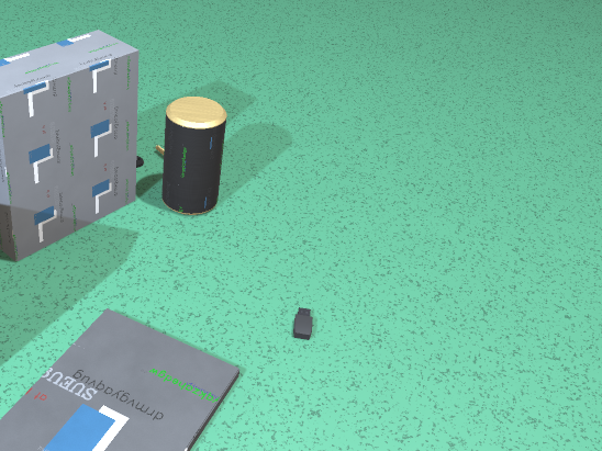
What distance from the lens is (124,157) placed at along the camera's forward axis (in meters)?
0.776

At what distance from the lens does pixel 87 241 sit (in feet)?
2.487

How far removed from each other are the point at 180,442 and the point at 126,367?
0.294 feet

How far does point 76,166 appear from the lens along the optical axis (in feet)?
2.363

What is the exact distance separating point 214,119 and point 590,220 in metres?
0.496

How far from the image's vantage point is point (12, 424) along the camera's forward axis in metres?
0.557

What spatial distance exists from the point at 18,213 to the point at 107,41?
19.7 centimetres

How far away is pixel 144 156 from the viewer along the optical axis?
2.967 ft

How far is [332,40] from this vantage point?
1.283 metres

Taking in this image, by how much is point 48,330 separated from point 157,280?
12.3 cm

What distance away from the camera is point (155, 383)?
2.012ft

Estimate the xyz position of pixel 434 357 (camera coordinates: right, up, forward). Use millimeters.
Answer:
(126, -125, 709)

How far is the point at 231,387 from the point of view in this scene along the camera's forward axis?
2.089 ft

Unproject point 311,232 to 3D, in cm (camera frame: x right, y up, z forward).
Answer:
(1.1, -0.7, 83.4)
